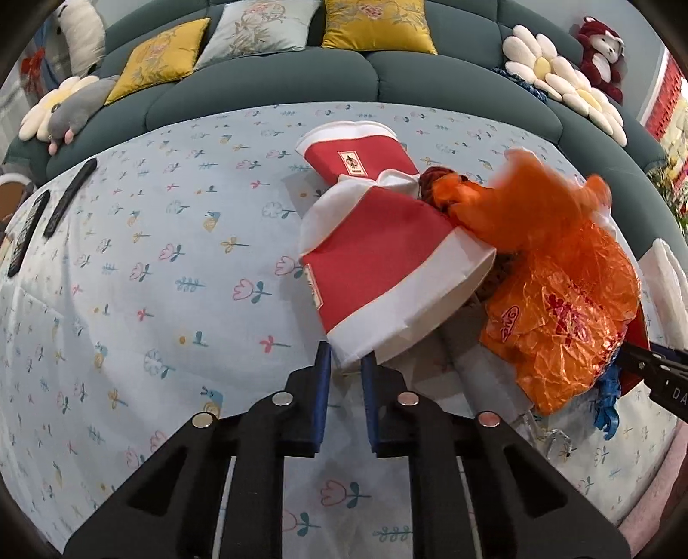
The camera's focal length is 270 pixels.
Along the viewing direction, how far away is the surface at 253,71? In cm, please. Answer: Along the camera's viewing axis, the surface at 253,71 is 55.5 centimeters out.
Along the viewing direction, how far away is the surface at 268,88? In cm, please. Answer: Along the camera's viewing axis, the surface at 268,88 is 54.5 centimeters out.
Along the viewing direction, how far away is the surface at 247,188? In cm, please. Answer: Along the camera's viewing axis, the surface at 247,188 is 20.3 centimeters out.
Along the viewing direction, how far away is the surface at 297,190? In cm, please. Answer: Along the camera's viewing axis, the surface at 297,190 is 20.3 centimeters out.
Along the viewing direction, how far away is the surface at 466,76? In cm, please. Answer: Along the camera's viewing axis, the surface at 466,76 is 59.2 centimeters out.
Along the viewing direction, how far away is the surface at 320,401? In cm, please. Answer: Along the camera's viewing axis, the surface at 320,401 is 8.0 centimeters out.
